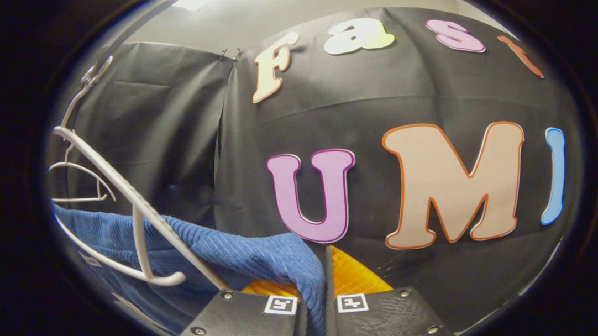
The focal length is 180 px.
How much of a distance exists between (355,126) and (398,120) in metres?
0.102

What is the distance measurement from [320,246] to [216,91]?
92.4 cm

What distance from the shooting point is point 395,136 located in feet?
0.989

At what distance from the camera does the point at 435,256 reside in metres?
0.252

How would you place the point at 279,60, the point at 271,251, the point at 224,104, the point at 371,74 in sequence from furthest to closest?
the point at 224,104 > the point at 279,60 > the point at 371,74 > the point at 271,251

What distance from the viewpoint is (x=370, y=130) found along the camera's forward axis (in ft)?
1.185

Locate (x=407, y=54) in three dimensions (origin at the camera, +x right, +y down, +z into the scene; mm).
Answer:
(275, -350, 307)

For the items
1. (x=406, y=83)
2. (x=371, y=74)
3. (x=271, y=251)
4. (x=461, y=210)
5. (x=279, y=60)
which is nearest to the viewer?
(x=271, y=251)

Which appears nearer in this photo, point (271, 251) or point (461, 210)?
point (271, 251)

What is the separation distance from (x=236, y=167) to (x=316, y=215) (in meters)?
0.407

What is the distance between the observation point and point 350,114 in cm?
39.6

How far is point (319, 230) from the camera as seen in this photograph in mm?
440

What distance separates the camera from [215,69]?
77.8 centimetres

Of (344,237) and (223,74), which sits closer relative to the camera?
(344,237)

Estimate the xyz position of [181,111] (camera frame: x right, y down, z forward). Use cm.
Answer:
(-53.0, -28.8, 61.9)

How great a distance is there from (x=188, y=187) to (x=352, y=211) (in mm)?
624

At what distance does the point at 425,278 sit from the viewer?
25.0cm

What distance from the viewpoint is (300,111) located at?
0.499 metres

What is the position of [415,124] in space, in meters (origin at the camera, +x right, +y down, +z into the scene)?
(0.220, -0.098, 0.274)

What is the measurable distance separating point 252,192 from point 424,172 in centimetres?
53.6

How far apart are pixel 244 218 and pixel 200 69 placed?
88.2 centimetres

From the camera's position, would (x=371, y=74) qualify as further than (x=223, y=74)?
No

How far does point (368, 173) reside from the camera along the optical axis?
0.363 metres
